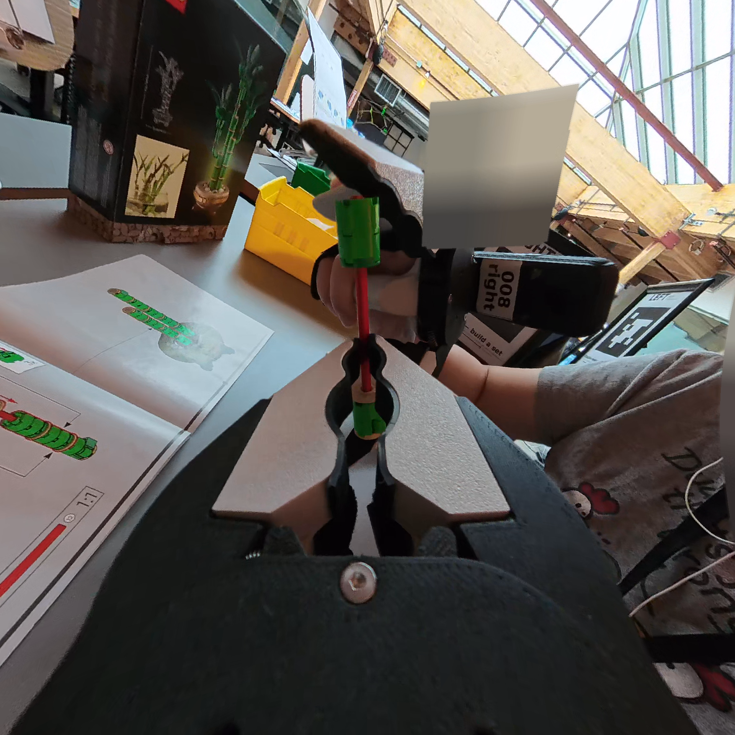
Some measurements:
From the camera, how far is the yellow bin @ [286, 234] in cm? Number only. 51.5
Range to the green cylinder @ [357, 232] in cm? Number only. 11.2
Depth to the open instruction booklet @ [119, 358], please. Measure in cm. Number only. 25.3
